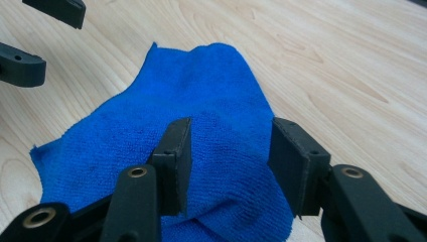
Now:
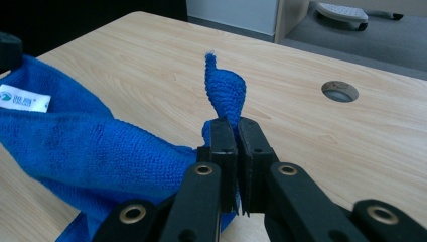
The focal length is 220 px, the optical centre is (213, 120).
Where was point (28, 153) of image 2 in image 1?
moved
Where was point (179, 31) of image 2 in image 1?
out of view
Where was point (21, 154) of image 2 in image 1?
moved
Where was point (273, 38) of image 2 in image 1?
out of view
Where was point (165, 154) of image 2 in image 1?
moved
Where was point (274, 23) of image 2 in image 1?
out of view
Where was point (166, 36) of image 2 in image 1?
out of view
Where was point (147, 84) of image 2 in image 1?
[215, 16]
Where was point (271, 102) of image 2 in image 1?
[389, 79]
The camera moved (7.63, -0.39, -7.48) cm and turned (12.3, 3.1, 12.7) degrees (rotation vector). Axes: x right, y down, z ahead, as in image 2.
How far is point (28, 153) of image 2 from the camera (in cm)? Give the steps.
Same point in image 1: it moved, so can't triangulate
Estimated depth ≈ 13.8 cm
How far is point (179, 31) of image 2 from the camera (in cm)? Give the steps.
Same point in image 1: out of view, so can't triangulate
Estimated depth ≈ 49.4 cm
